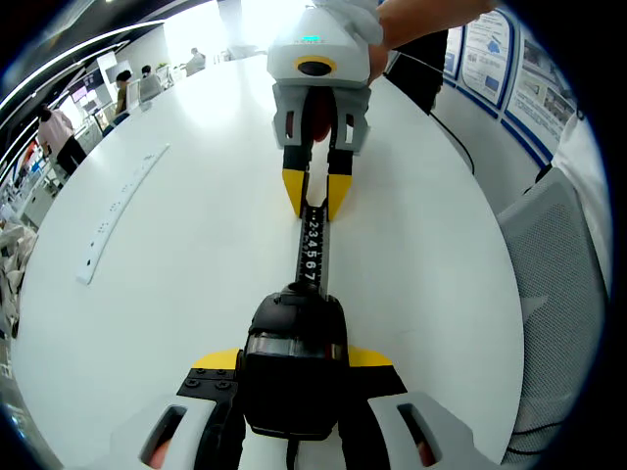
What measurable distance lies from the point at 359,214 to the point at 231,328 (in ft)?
0.540

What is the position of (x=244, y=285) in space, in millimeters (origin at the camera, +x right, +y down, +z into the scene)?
(-50, 32, 175)

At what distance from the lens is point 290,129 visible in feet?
0.565

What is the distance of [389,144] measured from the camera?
0.286m

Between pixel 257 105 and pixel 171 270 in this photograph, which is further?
pixel 257 105

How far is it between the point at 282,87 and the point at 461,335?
0.288m

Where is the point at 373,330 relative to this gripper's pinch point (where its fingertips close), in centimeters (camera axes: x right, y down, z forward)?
(5.5, 0.8, 3.7)

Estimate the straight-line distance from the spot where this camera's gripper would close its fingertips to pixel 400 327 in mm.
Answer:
87

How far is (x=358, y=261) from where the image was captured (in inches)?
7.22

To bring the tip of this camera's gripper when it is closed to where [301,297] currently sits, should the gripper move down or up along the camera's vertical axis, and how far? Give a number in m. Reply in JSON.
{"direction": "up", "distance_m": 0.037}

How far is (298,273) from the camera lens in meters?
0.175

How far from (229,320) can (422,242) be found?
0.660ft

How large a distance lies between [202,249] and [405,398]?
205mm

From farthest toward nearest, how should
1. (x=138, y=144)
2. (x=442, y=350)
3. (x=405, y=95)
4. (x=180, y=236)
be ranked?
1. (x=405, y=95)
2. (x=138, y=144)
3. (x=180, y=236)
4. (x=442, y=350)

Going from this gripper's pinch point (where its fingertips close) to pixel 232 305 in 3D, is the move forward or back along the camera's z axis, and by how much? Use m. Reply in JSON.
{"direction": "forward", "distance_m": 0.050}

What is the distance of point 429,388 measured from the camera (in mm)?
121

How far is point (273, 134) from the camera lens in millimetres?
300

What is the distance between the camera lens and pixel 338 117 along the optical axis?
15.7 cm

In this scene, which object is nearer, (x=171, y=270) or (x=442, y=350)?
(x=442, y=350)

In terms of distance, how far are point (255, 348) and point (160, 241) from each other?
201 mm

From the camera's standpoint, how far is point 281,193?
0.749ft

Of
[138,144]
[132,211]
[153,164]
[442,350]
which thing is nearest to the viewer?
[442,350]

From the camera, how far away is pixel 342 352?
7.4cm

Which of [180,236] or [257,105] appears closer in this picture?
[180,236]

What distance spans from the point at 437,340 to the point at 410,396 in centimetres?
12.0

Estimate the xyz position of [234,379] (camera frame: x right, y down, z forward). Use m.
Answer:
(-0.029, 0.056, 0.073)

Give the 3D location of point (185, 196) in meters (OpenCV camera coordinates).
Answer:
(-0.152, -0.068, 0.235)
